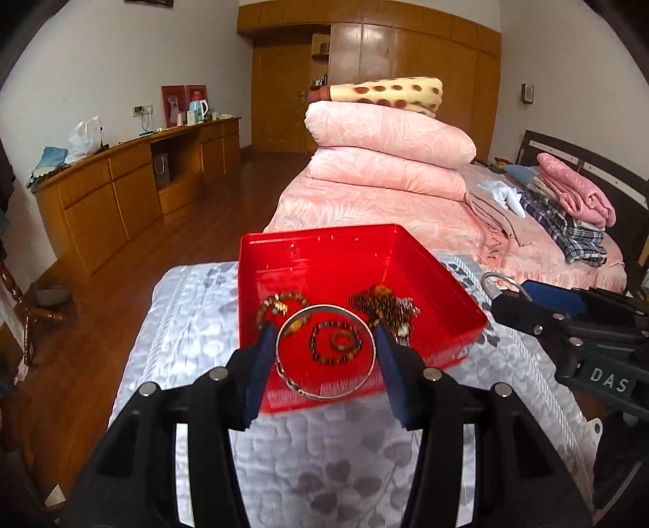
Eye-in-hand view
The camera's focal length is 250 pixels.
Q: Estimate how far from the lens pixel (168, 241) is. Answer in a sentence.
A: The camera sees pixel (168, 241) at a depth of 133.0 cm.
Q: Please tell me the depth of pixel (512, 126) as seen from the camera. Answer in a sentence.
A: The camera sees pixel (512, 126) at a depth of 204.0 cm.
Q: Can you tell me which is farther away, pixel (420, 215) or pixel (265, 113)? Answer in a sentence.
A: Looking at pixel (420, 215) and pixel (265, 113), the one further back is pixel (265, 113).
